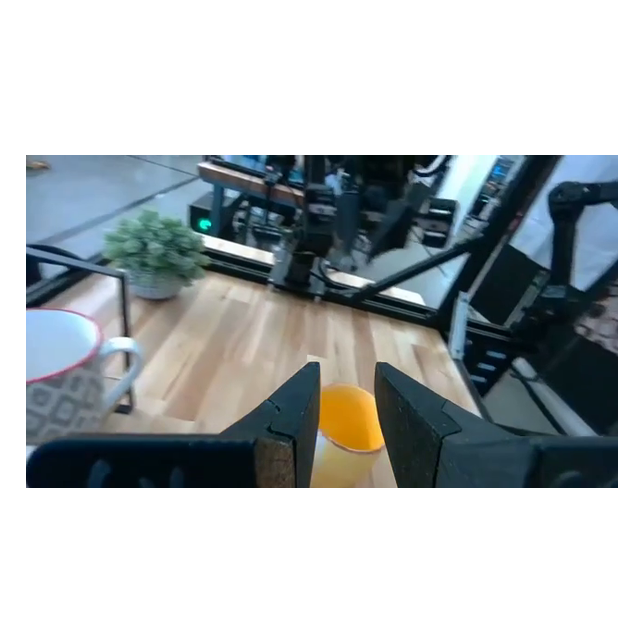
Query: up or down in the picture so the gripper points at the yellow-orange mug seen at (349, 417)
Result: down
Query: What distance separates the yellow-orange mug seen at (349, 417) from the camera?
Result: 0.338 metres
